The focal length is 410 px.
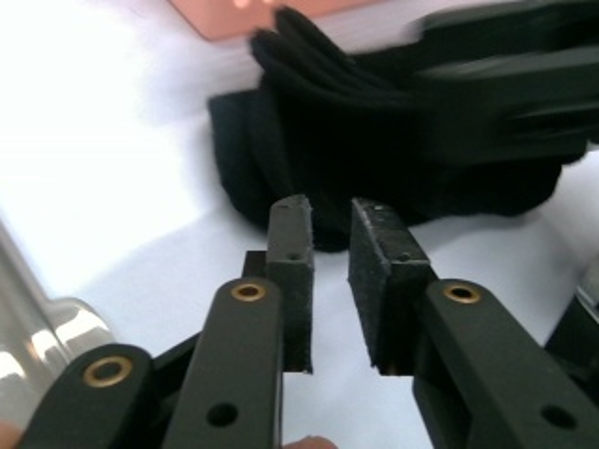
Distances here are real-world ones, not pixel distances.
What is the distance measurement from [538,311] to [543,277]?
0.061ft

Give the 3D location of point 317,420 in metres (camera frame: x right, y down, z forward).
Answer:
(0.005, 0.056, 0.116)

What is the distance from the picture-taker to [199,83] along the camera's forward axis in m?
0.165

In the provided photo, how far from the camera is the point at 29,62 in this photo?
0.142 m

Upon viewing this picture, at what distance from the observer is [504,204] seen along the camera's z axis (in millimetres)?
175

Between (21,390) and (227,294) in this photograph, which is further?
(21,390)

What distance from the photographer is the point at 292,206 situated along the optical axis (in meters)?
0.096

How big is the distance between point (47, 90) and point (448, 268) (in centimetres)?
16.1

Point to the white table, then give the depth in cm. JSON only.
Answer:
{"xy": [81, 158], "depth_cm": 13.1}

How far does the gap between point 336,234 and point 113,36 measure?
0.121m

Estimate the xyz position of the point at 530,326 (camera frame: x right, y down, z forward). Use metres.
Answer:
(0.090, 0.040, 0.160)

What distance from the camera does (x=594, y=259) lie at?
7.65 inches

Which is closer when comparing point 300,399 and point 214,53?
point 300,399

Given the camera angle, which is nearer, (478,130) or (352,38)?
(478,130)

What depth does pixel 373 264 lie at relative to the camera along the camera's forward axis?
0.261ft

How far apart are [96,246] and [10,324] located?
0.030 metres

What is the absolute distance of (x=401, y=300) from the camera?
74 millimetres

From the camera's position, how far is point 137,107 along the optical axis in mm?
148
